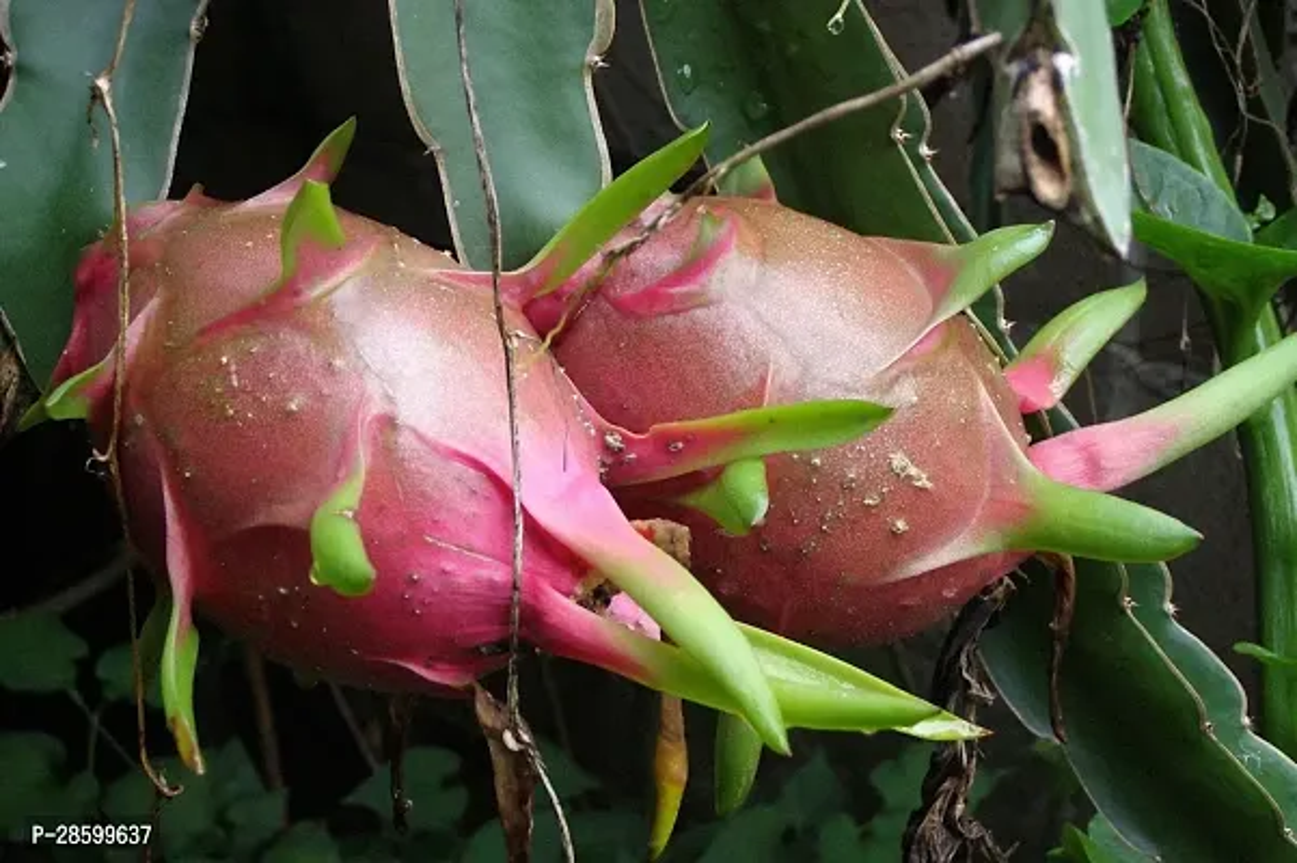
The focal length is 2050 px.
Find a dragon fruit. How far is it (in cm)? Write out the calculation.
Position in the image: (402, 473)
Edges: (78, 311), (972, 732)
Apparent span = √((972 − 78)² + (732 − 311)²) = 988 px
Real span ≈ 19.0 cm
Depth = focal length × real span ÷ apparent span = 2050 × 19.0 ÷ 988 = 39.4 cm
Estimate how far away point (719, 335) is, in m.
0.43
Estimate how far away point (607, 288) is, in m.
0.44
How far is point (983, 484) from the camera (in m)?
0.44
